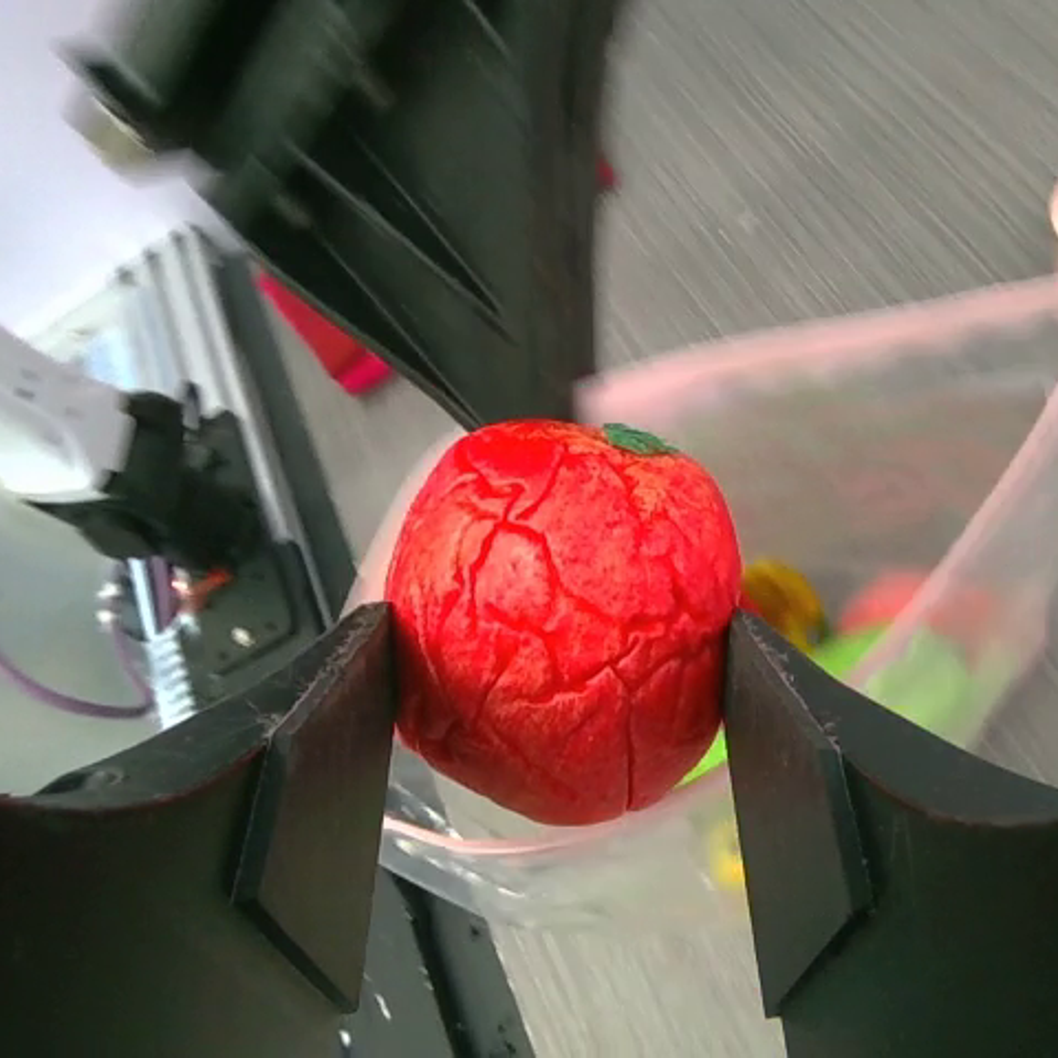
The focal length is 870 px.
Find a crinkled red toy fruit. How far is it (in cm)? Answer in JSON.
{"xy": [565, 574], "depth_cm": 12.3}
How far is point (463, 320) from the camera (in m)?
0.163
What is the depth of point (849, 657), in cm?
41.6
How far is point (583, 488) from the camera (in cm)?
12.9
